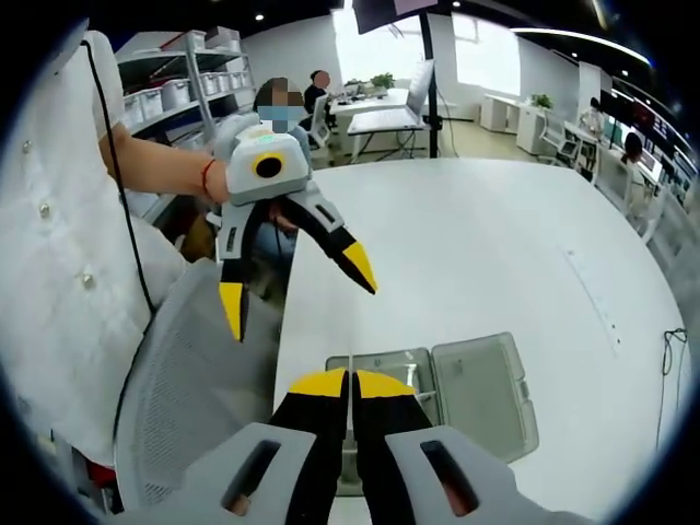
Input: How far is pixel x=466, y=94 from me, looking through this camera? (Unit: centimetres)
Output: 326.7 cm.
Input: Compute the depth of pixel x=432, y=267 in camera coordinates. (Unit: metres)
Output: 0.367 m.
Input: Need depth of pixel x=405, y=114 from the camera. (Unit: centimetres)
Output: 75.7 cm.
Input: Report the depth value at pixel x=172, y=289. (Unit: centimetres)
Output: 21.1 cm.
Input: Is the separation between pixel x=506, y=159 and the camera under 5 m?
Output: Yes.
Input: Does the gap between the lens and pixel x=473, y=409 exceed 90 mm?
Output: Yes.
